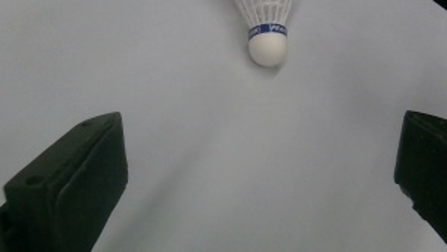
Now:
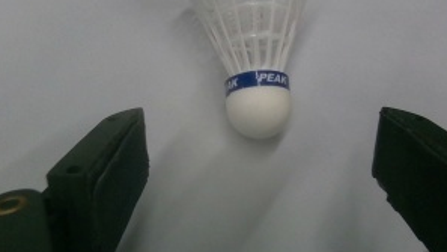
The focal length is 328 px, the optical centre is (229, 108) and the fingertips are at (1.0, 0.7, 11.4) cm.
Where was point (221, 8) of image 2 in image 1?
out of view
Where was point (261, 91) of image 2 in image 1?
[271, 35]
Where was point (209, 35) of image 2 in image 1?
[238, 3]
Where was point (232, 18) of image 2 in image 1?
out of view
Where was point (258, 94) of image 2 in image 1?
[269, 37]
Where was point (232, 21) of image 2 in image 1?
out of view
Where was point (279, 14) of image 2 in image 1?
out of view
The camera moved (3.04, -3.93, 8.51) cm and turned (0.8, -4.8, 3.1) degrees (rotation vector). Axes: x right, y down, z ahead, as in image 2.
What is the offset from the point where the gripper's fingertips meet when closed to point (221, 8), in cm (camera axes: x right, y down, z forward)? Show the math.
In image 1: out of view, so can't triangulate
Estimated depth ~ 13.0 cm
Right of the camera = (x - centre x) * depth / focal length = (221 - 229) * 13.0 / 328 = -0.3 cm
Down from the camera = (y - centre y) * depth / focal length = (8 - 108) * 13.0 / 328 = -4.0 cm
Offset = (right, down, depth) - fingertips = (-0.3, -4.0, 13.0) - (1.0, 0.7, 11.4) = (-1.3, -4.7, 1.6) cm
Is that point where the fingertips would close? no
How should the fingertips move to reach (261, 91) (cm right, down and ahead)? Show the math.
In image 1: (271, 35)
Lens distortion: small
With the camera's turn undone = (271, 35) rotated by (-0.8, 4.8, -3.1) degrees = (295, 36)
Shift in y = 36 - 91 = -55 px
Pixels from centre = 36 - 108 = -72 px
Depth = (focal length * move down - pixels from centre * move ahead) / shift = (328 * (-3.93) - (-72) * 8.51) / (-55) = (-1289.04 - (-612.72)) / (-55) = -676.32 / (-55) = 12.3 cm
Right of the camera = (x - centre x) * depth / focal length = (261 - 229) * 12.3 / 328 = 1.2 cm
Down from the camera = (y - centre y) * depth / focal length = (91 - 108) * 12.3 / 328 = -0.6 cm
Offset = (right, down, depth) - fingertips = (1.2, -0.6, 12.3) - (1.0, 0.7, 11.4) = (0.2, -1.3, 0.9) cm
Is that point where the fingertips would close? maybe
